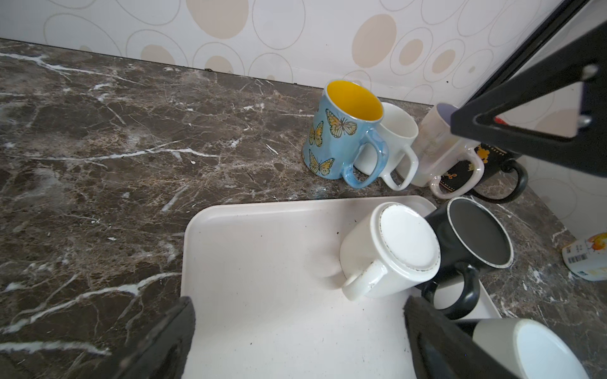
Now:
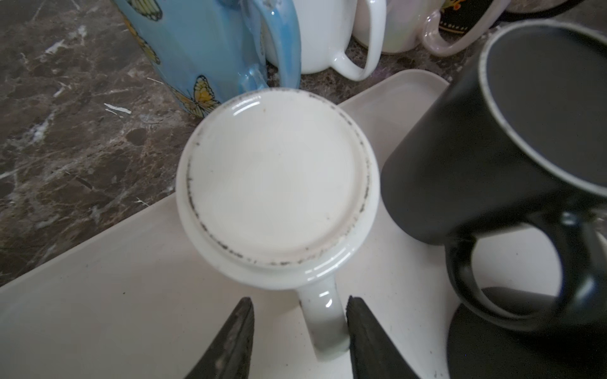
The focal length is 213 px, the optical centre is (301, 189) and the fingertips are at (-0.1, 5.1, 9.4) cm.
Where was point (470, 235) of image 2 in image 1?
[436, 281]
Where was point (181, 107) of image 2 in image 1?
[305, 163]
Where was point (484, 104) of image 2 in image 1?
[446, 219]
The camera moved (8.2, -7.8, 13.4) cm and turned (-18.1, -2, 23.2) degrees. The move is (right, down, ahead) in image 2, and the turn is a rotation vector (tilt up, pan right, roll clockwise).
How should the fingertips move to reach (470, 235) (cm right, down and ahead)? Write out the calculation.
Match in image 1: (436, 281)
Lens distortion: small, but non-square pixels can throw off triangulation
Estimated depth: about 12.3 cm
Right of the camera: about 9.8 cm
Down from the camera: about 2.5 cm
Offset = (right, down, depth) - fingertips = (9.8, 2.5, 12.3) - (-0.1, 5.1, 9.4) = (9.9, -2.6, 2.9) cm
Between the fingers? no
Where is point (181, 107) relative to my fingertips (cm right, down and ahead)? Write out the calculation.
Match in image 1: (305, 163)
Lens distortion: small
Without the rotation = (305, 163) rotated by (18.1, 2, -23.2) degrees = (287, 90)
Disparity in x = 287 - 181 = 106 px
Pixels from centre = 287 - 301 = -14 px
Depth = (focal length * move right - pixels from centre * move ahead) / disparity = (213 * 8.2 - (-14) * 13.4) / 106 = (1746.6 - (-187.6)) / 106 = 1934.2 / 106 = 18.2 cm
Right of the camera: about -10.2 cm
Down from the camera: about -6.7 cm
Offset = (right, down, depth) - fingertips = (-10.2, -6.7, 18.2) - (-0.1, 5.1, 9.4) = (-10.1, -11.8, 8.8) cm
Between the fingers? no
